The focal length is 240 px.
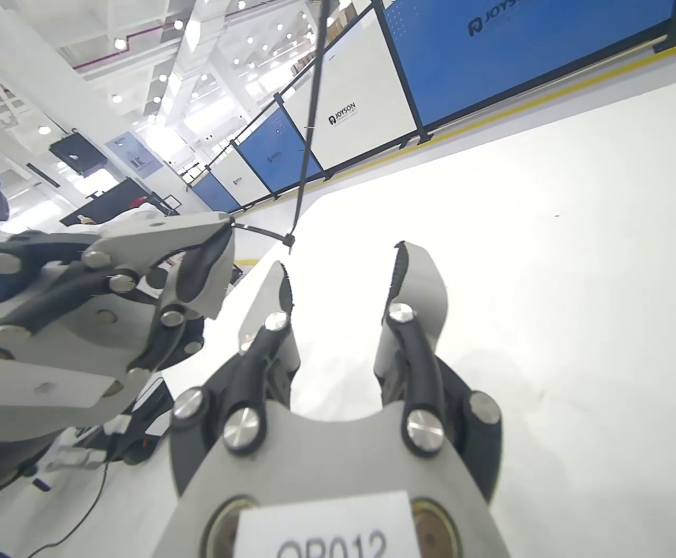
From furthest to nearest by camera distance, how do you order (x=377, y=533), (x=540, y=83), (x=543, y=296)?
(x=540, y=83) > (x=543, y=296) > (x=377, y=533)

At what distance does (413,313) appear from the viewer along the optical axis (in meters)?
0.086

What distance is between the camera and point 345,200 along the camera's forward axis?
0.553 m

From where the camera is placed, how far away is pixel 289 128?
2.450 meters

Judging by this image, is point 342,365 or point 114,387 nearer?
point 114,387

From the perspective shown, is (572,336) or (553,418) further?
(572,336)

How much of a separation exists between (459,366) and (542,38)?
1902 millimetres

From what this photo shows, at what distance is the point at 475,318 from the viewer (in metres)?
0.211

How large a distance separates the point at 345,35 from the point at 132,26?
11.563ft

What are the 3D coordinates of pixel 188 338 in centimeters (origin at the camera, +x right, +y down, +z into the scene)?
(-9.3, 4.3, 13.0)

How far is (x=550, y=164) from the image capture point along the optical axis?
29.1 centimetres

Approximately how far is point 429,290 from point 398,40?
203.7 centimetres

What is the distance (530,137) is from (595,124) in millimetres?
72

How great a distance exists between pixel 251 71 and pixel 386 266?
576.8cm

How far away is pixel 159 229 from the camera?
0.341 ft

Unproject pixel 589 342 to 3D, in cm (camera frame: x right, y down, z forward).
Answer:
(15.8, 5.5, 15.9)

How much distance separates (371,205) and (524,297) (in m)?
0.327

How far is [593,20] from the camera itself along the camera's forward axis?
1140 millimetres

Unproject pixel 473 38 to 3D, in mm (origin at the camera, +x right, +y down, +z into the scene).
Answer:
(682, -1295, 1367)

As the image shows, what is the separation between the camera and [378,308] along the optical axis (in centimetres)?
27.7

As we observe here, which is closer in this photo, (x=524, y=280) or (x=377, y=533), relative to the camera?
(x=377, y=533)

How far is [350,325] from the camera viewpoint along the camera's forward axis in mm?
282

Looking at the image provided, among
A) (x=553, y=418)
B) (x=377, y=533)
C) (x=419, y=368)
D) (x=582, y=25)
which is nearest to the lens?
(x=377, y=533)
